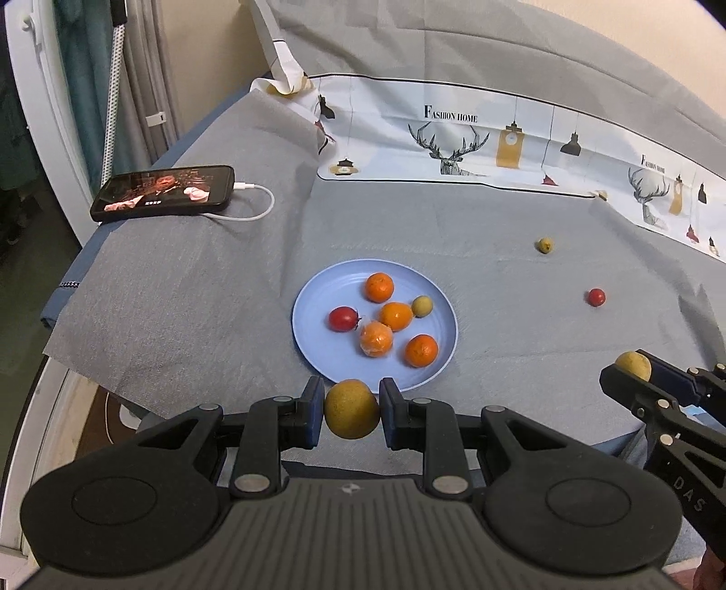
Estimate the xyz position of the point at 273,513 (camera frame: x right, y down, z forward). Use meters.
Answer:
(-0.015, 0.038, 0.051)

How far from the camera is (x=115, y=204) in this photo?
11.03 inches

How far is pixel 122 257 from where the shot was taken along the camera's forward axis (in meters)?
0.25

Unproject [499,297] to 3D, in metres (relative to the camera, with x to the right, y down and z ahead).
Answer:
(0.216, -0.008, 0.472)

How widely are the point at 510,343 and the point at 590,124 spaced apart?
2.063 ft

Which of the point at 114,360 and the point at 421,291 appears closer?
the point at 114,360

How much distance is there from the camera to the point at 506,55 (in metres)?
0.53

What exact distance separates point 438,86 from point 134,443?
2.532ft

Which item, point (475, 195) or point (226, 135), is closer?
point (226, 135)

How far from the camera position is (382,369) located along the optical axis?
14.99 inches

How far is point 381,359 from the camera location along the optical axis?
389mm

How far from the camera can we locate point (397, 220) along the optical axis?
22.36 inches

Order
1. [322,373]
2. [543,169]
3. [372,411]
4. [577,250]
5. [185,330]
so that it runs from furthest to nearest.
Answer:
[543,169], [577,250], [322,373], [185,330], [372,411]

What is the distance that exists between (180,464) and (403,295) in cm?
40.4

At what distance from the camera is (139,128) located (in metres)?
0.67

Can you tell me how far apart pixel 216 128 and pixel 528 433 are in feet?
1.57

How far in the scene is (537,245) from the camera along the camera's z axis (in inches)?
21.70

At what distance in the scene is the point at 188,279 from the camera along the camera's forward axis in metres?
0.27

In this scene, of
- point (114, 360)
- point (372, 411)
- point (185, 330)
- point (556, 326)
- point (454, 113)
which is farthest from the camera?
point (454, 113)

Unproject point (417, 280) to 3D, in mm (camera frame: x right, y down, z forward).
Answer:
(85, -30, 453)

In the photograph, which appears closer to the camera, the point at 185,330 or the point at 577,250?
the point at 185,330

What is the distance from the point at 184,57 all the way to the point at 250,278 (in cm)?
88.8
